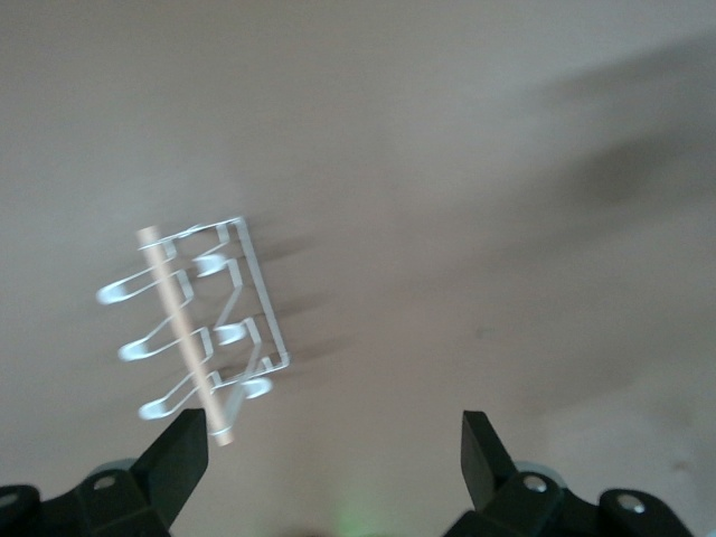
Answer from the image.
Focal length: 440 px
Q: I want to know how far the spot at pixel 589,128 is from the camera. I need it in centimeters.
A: 64.2
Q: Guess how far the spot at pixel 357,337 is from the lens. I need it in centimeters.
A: 65.7
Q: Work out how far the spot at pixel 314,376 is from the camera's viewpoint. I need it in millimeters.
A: 660
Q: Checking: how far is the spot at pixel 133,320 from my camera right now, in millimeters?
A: 620
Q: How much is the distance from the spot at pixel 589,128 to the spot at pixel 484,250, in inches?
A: 9.3
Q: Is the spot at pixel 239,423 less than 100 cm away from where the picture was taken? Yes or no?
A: Yes.
